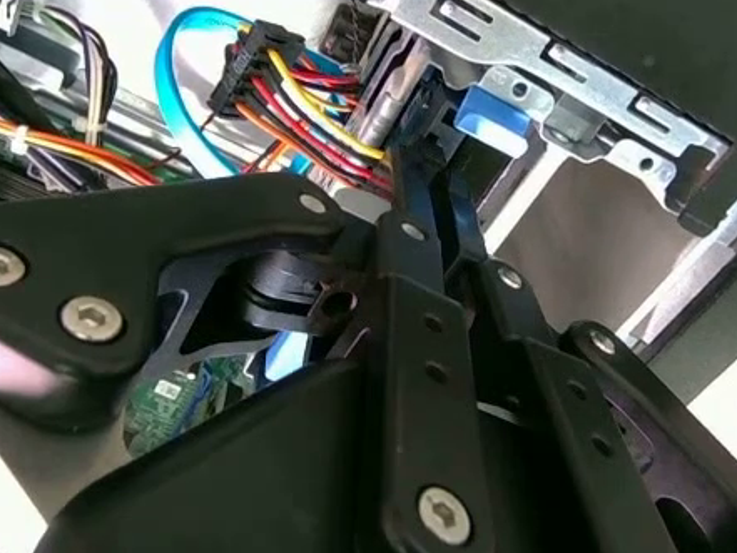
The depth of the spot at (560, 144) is 15.1 centimetres.
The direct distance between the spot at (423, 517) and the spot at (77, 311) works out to 4.2 centimetres.
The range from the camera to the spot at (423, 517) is 6.4 centimetres.
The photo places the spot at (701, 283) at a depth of 15.7 centimetres.
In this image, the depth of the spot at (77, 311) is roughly 7.1 centimetres.
